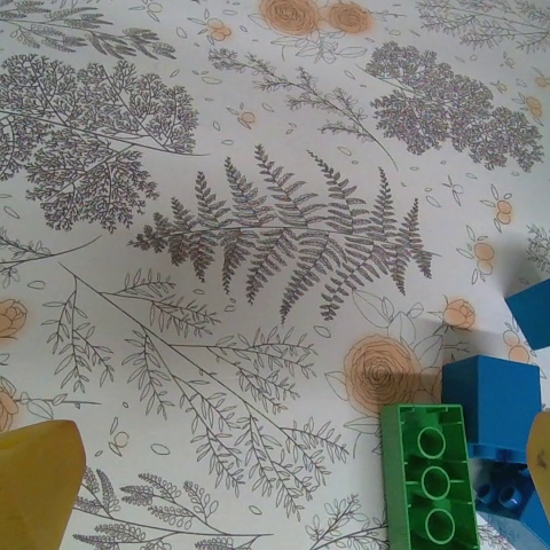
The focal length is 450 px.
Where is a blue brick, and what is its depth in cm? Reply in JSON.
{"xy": [507, 501], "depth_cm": 18.7}
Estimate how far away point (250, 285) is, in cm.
22.1
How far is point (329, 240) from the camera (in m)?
0.240
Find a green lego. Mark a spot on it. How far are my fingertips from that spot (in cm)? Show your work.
Where the fingertips would meet: pixel (304, 439), depth ≈ 9.4 cm
Green lego: pixel (431, 510), depth ≈ 18.2 cm
Ahead = object depth - fingertip depth = 18.2 - 9.4 = 8.8 cm
Right of the fingertips ≈ 5.4 cm
Down from the fingertips ≈ 6.2 cm
Straight-line distance = sqrt(ahead^2 + right^2 + down^2) = sqrt(8.8^2 + 5.4^2 + 6.2^2) = 12.0 cm
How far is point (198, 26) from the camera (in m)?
0.273
